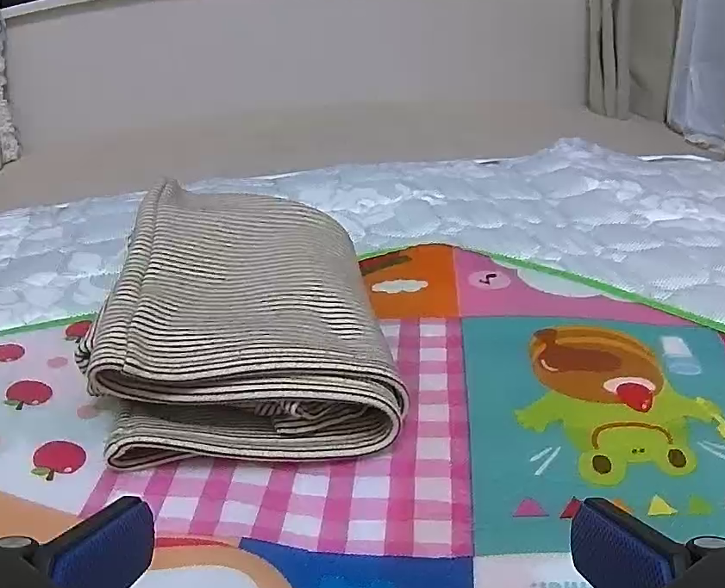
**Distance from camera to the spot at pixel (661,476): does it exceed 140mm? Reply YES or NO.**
YES

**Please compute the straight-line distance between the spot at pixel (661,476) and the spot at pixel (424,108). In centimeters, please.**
133.2cm

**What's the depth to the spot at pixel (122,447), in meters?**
0.296m

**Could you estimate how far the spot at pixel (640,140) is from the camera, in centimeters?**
137.3cm

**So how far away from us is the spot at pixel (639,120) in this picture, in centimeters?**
154.7cm

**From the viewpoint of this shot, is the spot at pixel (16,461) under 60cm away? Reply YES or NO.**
YES

